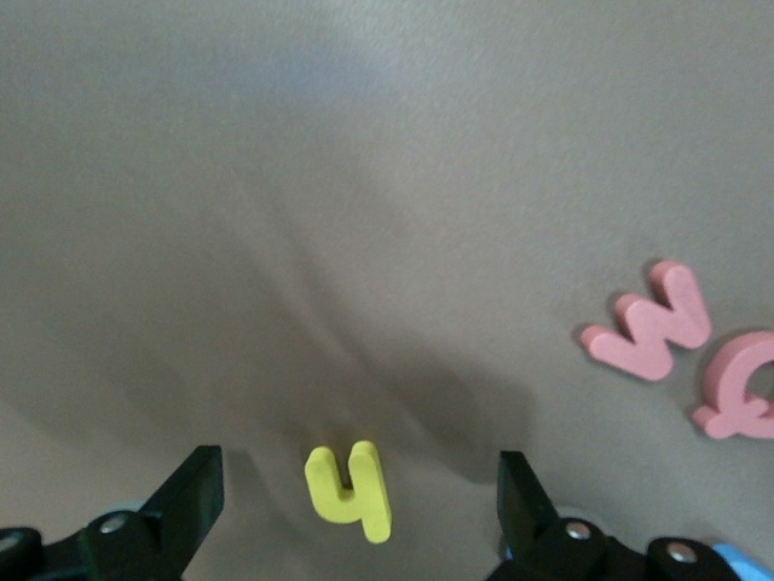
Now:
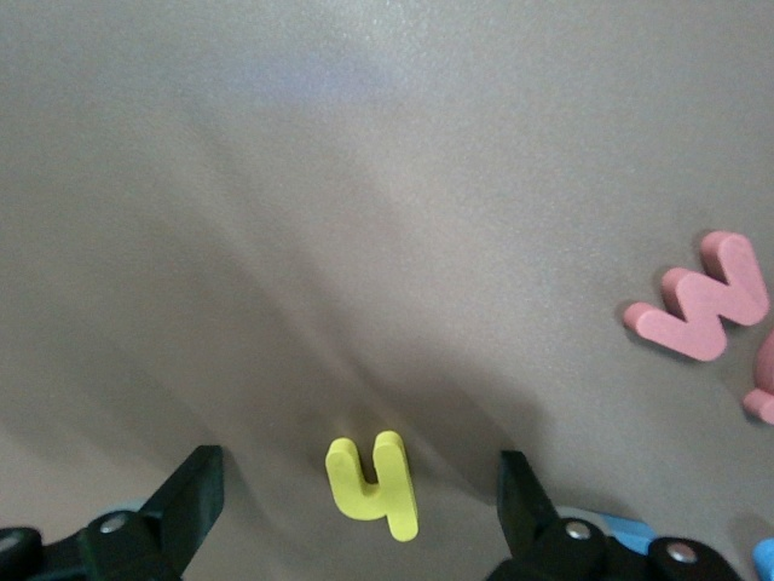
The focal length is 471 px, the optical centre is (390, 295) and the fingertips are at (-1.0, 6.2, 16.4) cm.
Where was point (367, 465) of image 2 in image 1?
[343, 472]
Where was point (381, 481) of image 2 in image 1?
[356, 488]
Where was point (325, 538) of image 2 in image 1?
[306, 538]
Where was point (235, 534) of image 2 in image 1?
[232, 533]
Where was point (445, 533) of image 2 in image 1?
[418, 533]
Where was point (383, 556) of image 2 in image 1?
[361, 556]
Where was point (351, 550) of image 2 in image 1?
[331, 550]
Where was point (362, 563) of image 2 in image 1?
[340, 562]
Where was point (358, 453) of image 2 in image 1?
[336, 461]
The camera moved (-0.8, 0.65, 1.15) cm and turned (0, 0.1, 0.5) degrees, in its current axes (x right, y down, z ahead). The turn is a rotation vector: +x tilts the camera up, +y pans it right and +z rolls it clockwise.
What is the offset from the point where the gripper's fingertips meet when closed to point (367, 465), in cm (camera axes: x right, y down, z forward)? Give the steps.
In image 1: (343, 472)
Lens distortion: small
Without the rotation = (343, 472) rotated by (0, -0.1, -0.5) degrees = (344, 472)
Disparity in x = 344 - 367 = -23 px
Pixels from centre = 344 - 390 = -46 px
Depth = (focal length · move right - pixels from centre · move ahead) / disparity = (471 · (-0.8) - (-46) · 1.15) / (-23) = (-376.8 - (-52.9)) / (-23) = -323.9 / (-23) = 14.1 cm
Right of the camera = (x - centre x) · depth / focal length = (367 - 390) · 14.1 / 471 = -0.7 cm
Down from the camera = (y - centre y) · depth / focal length = (465 - 295) · 14.1 / 471 = 5.1 cm
Offset = (right, down, depth) - fingertips = (-0.7, 5.1, 14.1) - (-1.0, 6.2, 16.4) = (0.3, -1.1, -2.3) cm
Between the fingers? maybe
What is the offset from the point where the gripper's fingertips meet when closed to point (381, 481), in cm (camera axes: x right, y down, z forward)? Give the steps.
In image 1: (356, 488)
Lens distortion: small
Without the rotation = (356, 488) rotated by (0, -0.1, -0.5) degrees = (357, 488)
Disparity in x = 357 - 381 = -24 px
Pixels from centre = 357 - 390 = -33 px
Depth = (focal length · move right - pixels from centre · move ahead) / disparity = (471 · (-0.8) - (-33) · 1.15) / (-24) = (-376.8 - (-37.95)) / (-24) = -338.85 / (-24) = 14.1 cm
Right of the camera = (x - centre x) · depth / focal length = (381 - 390) · 14.1 / 471 = -0.3 cm
Down from the camera = (y - centre y) · depth / focal length = (481 - 295) · 14.1 / 471 = 5.6 cm
Offset = (right, down, depth) - fingertips = (-0.3, 5.6, 14.1) - (-1.0, 6.2, 16.4) = (0.7, -0.6, -2.3) cm
Between the fingers? yes
